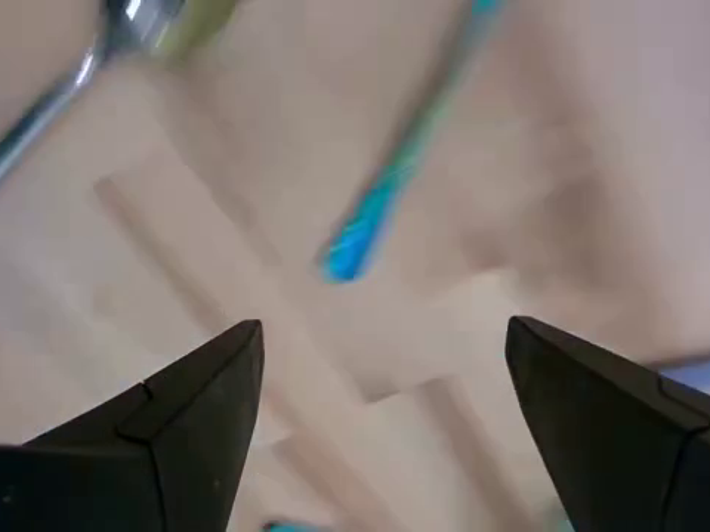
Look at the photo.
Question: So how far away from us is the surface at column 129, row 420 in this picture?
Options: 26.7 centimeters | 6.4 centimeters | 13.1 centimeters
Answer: 6.4 centimeters

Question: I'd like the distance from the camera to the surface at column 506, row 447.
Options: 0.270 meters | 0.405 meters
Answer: 0.270 meters

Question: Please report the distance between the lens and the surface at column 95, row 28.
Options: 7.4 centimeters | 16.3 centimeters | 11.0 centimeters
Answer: 16.3 centimeters

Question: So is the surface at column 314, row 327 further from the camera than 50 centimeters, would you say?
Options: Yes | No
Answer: No

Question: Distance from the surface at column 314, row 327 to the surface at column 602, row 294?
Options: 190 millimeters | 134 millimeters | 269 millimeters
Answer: 134 millimeters

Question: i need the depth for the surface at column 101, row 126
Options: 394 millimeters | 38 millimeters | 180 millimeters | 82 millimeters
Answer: 180 millimeters

